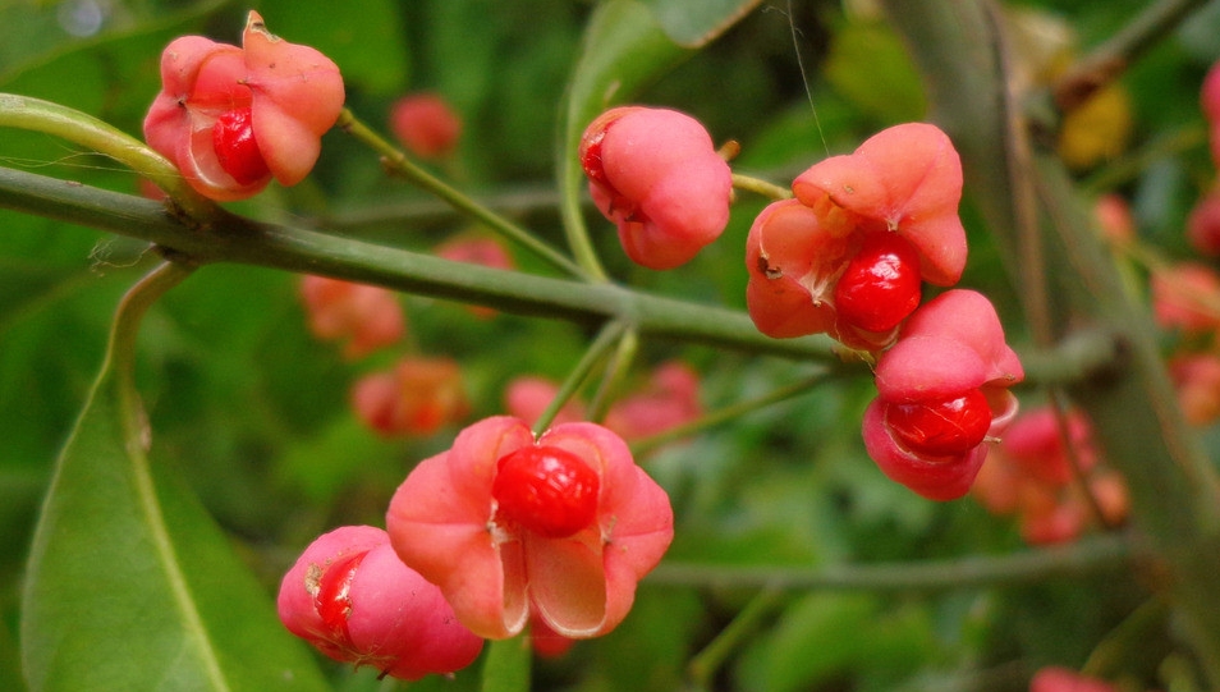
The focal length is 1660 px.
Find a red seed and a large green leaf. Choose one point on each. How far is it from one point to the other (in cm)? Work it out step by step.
Red seed: at (941, 424), depth: about 8.0 cm
Large green leaf: at (141, 564), depth: about 9.2 cm
Gap across the image: about 4.3 cm
Depth gap = 9.2 - 8.0 = 1.2 cm
Straight-line distance = sqrt(gap across the image^2 + depth gap^2) = sqrt(4.3^2 + 1.2^2) = 4.5 cm
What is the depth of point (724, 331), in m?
0.10
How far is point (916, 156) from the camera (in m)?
0.08
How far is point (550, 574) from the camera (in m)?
0.08
